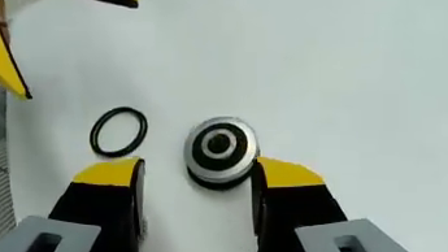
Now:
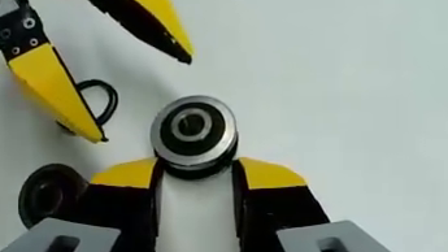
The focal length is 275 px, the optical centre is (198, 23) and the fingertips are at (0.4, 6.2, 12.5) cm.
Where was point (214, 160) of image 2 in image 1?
[240, 172]
